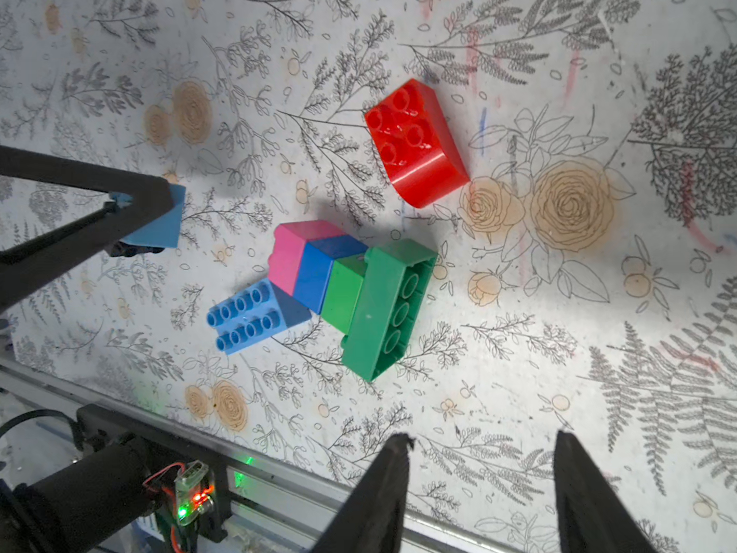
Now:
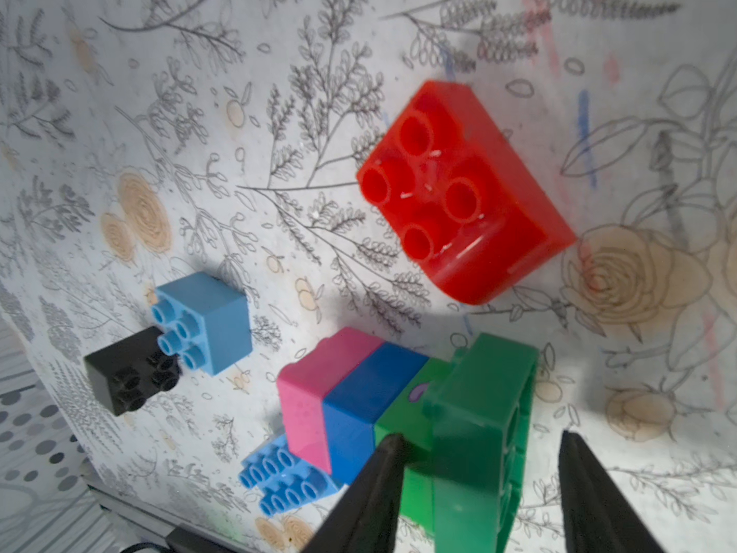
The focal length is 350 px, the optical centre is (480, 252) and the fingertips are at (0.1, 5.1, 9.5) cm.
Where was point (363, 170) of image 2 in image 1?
[370, 111]
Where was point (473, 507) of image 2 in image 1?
[377, 315]
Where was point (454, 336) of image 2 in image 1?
[393, 232]
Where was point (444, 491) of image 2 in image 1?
[363, 307]
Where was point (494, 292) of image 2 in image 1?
[426, 199]
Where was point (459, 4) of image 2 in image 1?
[437, 51]
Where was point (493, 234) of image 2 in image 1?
[432, 162]
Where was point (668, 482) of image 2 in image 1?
[492, 333]
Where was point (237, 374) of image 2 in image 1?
[222, 248]
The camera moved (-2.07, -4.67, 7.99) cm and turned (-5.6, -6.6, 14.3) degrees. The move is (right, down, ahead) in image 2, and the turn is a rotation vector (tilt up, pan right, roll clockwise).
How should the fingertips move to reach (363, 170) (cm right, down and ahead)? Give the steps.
Match in image 1: (370, 111)
Lens distortion: small, but non-square pixels can throw off triangulation
Depth ≈ 8.3 cm
Right of the camera = (x − centre x) × depth ÷ focal length = (363 − 480) × 8.3 ÷ 350 = -2.8 cm
Down from the camera = (y − centre y) × depth ÷ focal length = (170 − 252) × 8.3 ÷ 350 = -1.9 cm
Offset = (right, down, depth) − fingertips = (-2.8, -1.9, 8.3) − (0.1, 5.1, 9.5) = (-2.9, -7.0, -1.2) cm
Between the fingers? no
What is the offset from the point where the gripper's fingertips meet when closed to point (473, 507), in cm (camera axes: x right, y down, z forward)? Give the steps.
Match in image 1: (377, 315)
Lens distortion: small
Corrected for the turn = (377, 315) rotated by (5.6, 6.6, -14.3) degrees = (434, 297)
Shift in y = 297 − 507 = -210 px
Pixels from centre = 297 − 252 = 45 px
Depth = (focal length × move down − pixels from centre × move ahead) ÷ shift = (350 × (-4.67) − 45 × 7.99) ÷ (-210) = (-1634.5 − 359.55) ÷ (-210) = -1994.05 ÷ (-210) = 9.5 cm
Right of the camera ≈ -0.2 cm
Down from the camera ≈ 6.4 cm
Offset = (right, down, depth) − fingertips = (-0.2, 6.4, 9.5) − (0.1, 5.1, 9.5) = (-0.3, 1.3, 0.0) cm
Between the fingers? maybe
